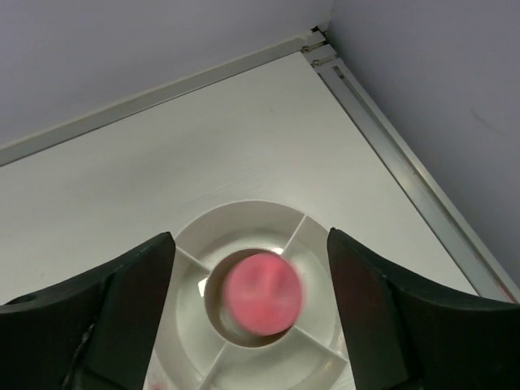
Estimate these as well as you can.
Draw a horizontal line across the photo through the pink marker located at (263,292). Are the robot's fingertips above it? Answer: yes
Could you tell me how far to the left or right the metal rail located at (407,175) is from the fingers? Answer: right: 179 mm
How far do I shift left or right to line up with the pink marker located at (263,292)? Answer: right: 6 mm
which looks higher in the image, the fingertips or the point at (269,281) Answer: the fingertips
